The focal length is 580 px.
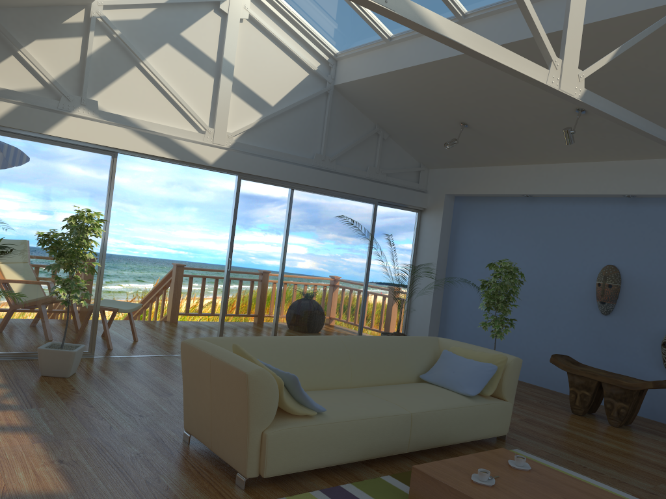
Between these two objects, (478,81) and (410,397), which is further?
(478,81)

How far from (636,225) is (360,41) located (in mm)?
3534

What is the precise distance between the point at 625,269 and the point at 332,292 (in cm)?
330

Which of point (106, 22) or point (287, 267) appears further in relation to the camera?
point (287, 267)

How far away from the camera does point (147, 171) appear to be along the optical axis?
39.9 feet

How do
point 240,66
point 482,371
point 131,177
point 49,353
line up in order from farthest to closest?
point 131,177, point 240,66, point 49,353, point 482,371

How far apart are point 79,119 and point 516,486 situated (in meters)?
4.59

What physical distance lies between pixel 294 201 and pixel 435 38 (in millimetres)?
4469

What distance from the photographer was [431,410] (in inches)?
149

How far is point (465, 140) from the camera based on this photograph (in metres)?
6.86

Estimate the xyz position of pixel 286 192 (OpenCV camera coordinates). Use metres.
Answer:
(-0.54, -0.66, 6.67)

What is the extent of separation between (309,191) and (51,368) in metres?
3.39

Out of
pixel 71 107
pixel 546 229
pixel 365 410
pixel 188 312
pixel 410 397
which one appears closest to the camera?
pixel 365 410

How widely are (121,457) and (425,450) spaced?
1.97 meters

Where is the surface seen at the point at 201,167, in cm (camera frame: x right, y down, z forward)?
(-137, -85, 598)

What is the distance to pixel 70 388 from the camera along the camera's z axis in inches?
174

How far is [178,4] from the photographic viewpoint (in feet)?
18.9

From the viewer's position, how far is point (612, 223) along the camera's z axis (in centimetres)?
615

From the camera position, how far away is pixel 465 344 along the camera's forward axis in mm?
4771

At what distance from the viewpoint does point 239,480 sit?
3.05 meters

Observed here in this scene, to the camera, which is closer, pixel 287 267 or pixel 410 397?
pixel 410 397

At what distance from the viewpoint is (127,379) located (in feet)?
16.0

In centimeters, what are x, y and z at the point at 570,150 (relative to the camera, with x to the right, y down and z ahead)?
(253, -106, 615)
